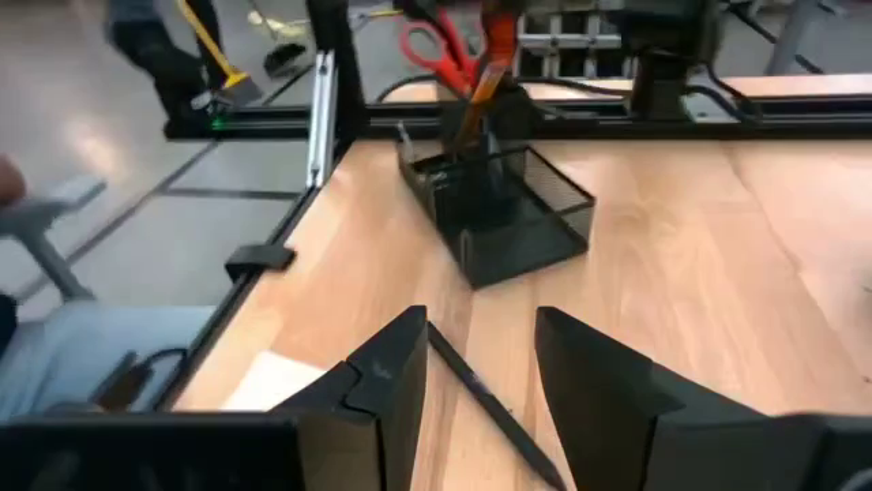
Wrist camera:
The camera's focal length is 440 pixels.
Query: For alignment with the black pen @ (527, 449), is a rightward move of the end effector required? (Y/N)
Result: Y
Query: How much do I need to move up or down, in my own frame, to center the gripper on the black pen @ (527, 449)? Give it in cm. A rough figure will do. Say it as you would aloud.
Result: down thirteen centimetres
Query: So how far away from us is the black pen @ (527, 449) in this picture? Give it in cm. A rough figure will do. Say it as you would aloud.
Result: twenty-four centimetres
